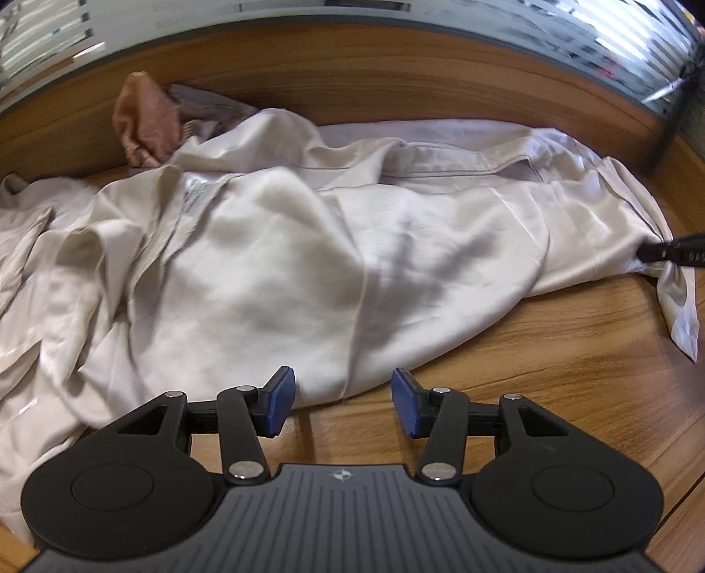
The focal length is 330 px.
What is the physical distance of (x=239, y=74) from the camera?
251 mm

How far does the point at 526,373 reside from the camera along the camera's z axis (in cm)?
19.6

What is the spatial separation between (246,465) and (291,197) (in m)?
0.157

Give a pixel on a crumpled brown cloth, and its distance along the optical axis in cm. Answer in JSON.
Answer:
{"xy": [146, 118], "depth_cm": 21.4}

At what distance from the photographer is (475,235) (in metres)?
0.219

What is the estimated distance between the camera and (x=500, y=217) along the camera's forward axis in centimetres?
23.3

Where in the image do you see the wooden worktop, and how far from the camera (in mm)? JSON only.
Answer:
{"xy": [550, 366], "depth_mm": 200}

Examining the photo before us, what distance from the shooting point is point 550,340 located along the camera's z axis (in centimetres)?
21.1

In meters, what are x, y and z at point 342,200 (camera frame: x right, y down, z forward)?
(-0.004, -0.058, 0.198)

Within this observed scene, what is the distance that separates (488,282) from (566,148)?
28.6 cm

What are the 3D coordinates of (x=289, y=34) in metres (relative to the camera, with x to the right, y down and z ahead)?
(-0.054, -0.236, 0.228)

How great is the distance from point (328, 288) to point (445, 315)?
0.074 m

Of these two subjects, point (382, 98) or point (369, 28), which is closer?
point (369, 28)

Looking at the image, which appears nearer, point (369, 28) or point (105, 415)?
point (105, 415)

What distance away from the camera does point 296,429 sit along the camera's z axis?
16.9 centimetres

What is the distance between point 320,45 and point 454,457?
1.066ft

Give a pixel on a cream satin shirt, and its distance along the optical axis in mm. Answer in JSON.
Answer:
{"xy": [308, 264], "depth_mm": 179}

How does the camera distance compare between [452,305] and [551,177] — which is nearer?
[452,305]

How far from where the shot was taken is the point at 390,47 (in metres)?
0.252

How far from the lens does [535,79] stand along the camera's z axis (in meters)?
0.282

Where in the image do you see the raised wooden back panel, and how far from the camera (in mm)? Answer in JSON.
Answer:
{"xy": [396, 88], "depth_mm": 291}
